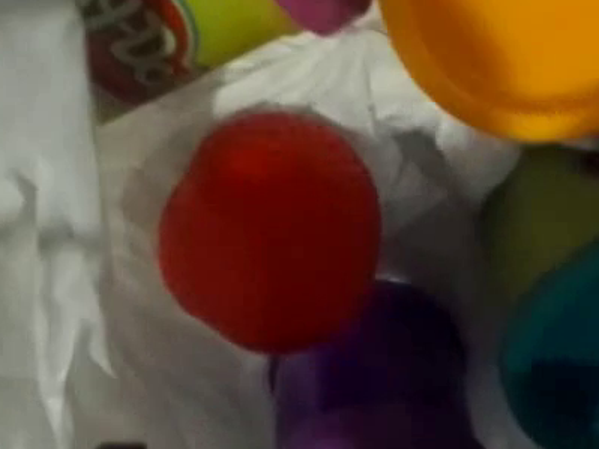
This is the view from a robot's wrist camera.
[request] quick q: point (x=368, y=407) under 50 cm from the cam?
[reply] yes
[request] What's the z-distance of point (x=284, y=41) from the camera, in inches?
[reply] 8.2 in
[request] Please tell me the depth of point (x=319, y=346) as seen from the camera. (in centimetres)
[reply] 22.8 cm
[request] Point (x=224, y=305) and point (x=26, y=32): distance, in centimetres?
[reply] 8.1 cm
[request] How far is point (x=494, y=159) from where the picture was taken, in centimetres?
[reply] 22.6 cm
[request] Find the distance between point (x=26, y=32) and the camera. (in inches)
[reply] 5.5 in
